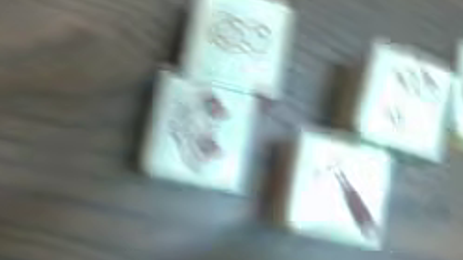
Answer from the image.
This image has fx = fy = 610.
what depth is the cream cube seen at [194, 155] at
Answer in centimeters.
about 17.8 centimeters
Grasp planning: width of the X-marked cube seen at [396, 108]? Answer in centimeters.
about 3.1 centimeters
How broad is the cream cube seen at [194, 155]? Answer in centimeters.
about 3.1 centimeters
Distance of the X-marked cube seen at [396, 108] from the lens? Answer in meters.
about 0.195 meters
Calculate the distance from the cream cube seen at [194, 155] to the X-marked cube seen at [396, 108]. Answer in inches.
about 2.6 inches
